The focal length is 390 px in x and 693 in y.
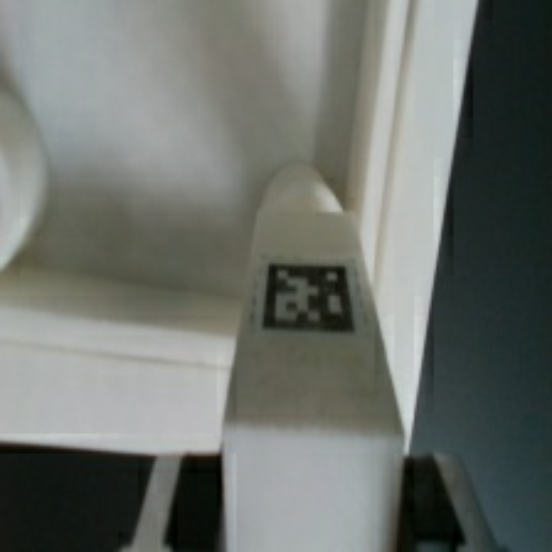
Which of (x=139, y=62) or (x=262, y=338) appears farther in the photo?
(x=139, y=62)

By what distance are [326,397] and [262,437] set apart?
0.012 meters

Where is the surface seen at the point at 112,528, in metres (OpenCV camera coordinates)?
(-0.077, 0.067, 0.180)

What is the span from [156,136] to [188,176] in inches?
0.58

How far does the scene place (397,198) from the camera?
0.456 ft

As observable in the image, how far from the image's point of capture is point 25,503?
6.85 inches

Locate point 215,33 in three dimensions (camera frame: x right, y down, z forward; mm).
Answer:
(-25, -52, 151)

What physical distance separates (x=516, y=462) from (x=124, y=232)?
7.81 inches

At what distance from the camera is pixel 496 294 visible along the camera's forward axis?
18.2cm

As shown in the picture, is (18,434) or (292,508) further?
(18,434)

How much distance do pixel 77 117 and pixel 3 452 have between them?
90mm

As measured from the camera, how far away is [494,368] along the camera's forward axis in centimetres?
18.9

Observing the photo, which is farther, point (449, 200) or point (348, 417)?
point (449, 200)

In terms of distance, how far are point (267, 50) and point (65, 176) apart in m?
0.084

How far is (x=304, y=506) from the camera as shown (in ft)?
0.219

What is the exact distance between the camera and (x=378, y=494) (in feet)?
0.217

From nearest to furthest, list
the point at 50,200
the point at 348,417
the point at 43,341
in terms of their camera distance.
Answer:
the point at 348,417
the point at 43,341
the point at 50,200

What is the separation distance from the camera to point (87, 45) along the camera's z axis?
147mm

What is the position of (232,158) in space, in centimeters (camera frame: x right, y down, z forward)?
(-1.9, -2.6, 15.9)

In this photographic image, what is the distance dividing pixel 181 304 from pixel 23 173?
5.9 cm

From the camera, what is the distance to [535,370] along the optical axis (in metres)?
0.191

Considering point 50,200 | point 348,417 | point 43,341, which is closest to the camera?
point 348,417

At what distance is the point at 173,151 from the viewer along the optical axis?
0.513ft
